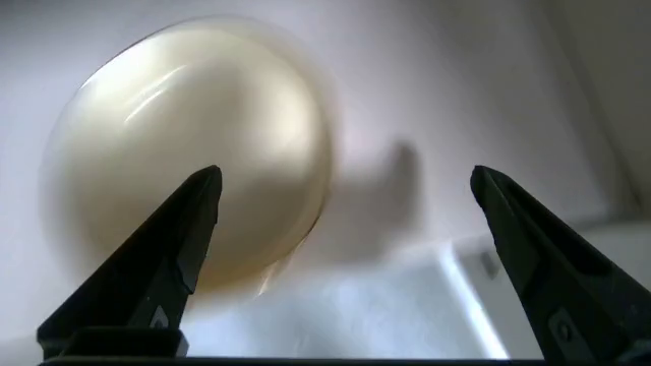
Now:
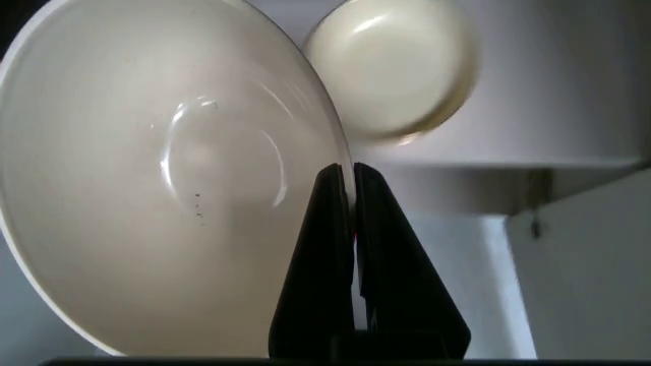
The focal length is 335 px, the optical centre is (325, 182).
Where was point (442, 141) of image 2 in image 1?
[316, 265]
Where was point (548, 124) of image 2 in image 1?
[462, 201]
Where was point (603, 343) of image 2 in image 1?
out of view
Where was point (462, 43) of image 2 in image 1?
[310, 97]
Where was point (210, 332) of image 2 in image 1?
out of view
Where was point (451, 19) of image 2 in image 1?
[288, 64]
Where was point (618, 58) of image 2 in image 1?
[526, 79]
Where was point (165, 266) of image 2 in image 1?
out of view
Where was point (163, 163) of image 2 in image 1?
out of view
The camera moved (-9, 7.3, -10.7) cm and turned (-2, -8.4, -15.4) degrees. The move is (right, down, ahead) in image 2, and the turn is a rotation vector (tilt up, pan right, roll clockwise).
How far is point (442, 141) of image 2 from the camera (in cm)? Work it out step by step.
Same point in image 1: (316, 265)
Lens distortion: small
Without the rotation = (316, 265) rotated by (2, 8.4, 15.4) degrees = (344, 254)
Parallax in y = 254 - 141 = 113 px
Pixels from centre = 254 - 182 = 72 px
Depth = (focal length × move down - pixels from centre × move ahead) / parallax = (335 × 7.3 - 72 × (-10.7)) / 113 = (2445.5 - (-770.4)) / 113 = 3215.9 / 113 = 28.5 cm
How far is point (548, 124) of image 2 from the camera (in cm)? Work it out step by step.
Same point in image 1: (462, 201)
Lens distortion: small
Without the rotation = (462, 201) rotated by (2, 8.4, 15.4) degrees = (513, 235)
Parallax in y = 235 - 124 = 111 px
Pixels from centre = 235 - 182 = 53 px
Depth = (focal length × move down - pixels from centre × move ahead) / parallax = (335 × 7.3 - 53 × (-10.7)) / 111 = (2445.5 - (-567.1)) / 111 = 3012.6 / 111 = 27.1 cm
